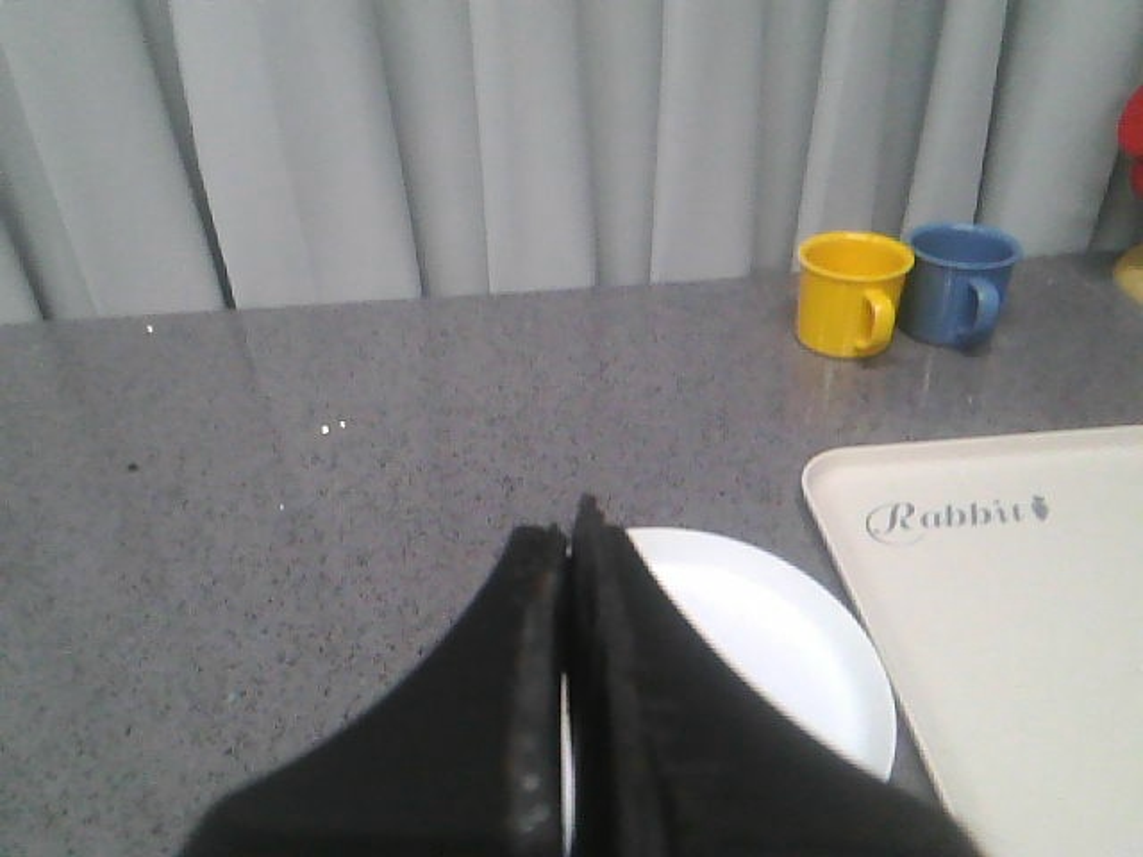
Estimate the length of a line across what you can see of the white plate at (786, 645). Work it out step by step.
Actual size ≈ 14.1 cm
Opposite edges: (679, 529), (894, 744)
Size in the image = √((894 - 679)² + (744 - 529)²) = 304 px
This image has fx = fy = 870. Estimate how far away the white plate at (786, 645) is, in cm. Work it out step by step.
Depth = focal length · actual size / size in the image = 870 · 14.1 / 304 = 40.4 cm
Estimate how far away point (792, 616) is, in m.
0.414
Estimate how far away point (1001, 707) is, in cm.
37.0
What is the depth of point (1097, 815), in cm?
32.9
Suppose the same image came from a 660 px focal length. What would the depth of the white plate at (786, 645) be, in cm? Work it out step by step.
Depth = focal length · actual size / size in the image = 660 · 14.1 / 304 = 30.6 cm
